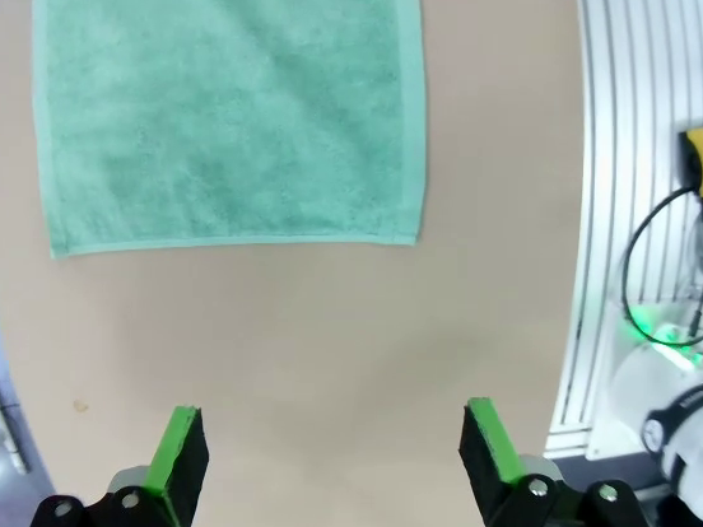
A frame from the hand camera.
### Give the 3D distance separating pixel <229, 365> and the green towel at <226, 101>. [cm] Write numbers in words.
Twenty-three centimetres

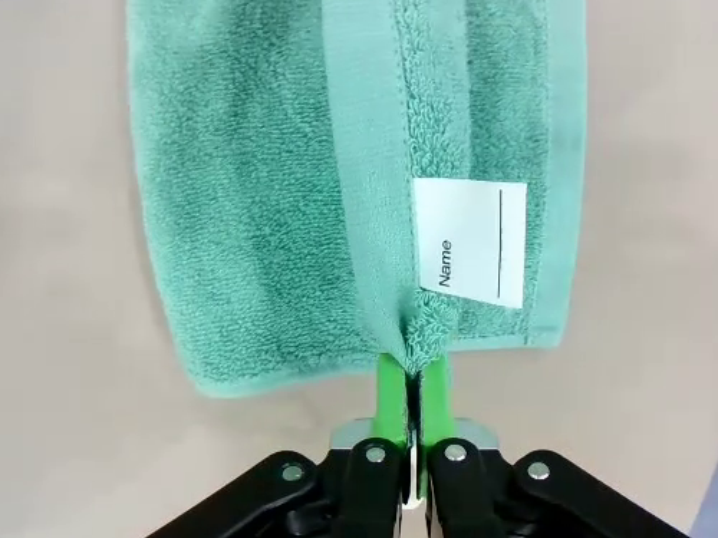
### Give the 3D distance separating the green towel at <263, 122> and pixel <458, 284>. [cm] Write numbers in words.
Nine centimetres

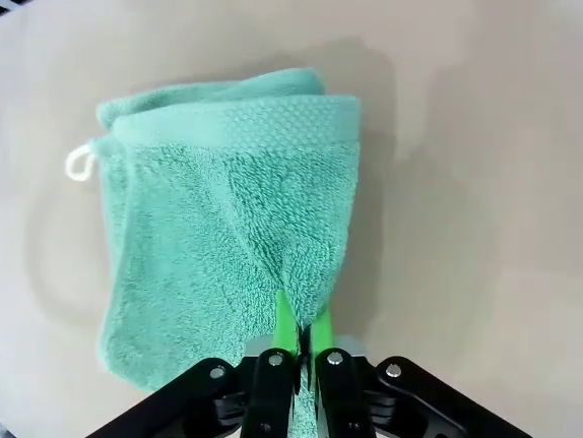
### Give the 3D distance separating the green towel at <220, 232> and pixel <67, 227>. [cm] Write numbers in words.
Seventeen centimetres

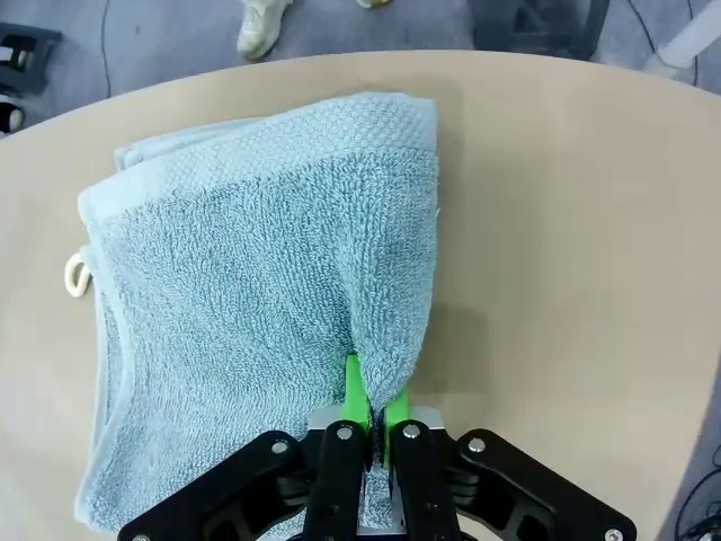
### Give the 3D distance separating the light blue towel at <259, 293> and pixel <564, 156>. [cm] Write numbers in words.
Thirteen centimetres

